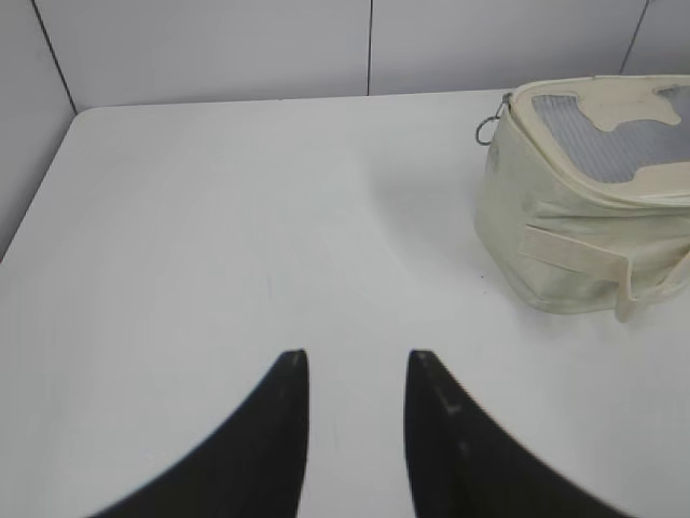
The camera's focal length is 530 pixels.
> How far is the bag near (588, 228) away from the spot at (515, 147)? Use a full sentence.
The real-world distance between the bag near (588, 228) and the spot at (515, 147) is approximately 7.1 cm.
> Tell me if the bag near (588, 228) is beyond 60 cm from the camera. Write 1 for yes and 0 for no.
0
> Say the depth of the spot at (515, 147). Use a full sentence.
The photo places the spot at (515, 147) at a depth of 35.9 cm.
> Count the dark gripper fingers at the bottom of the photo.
There are two dark gripper fingers.
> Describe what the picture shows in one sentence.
A pale beige-green bag with a grey panel on top sits at the right of a mostly empty white surface, with dark gripper fingers in the foreground.
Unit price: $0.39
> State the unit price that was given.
The unit price is $0.39.
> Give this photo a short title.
Pale bag on a white surface
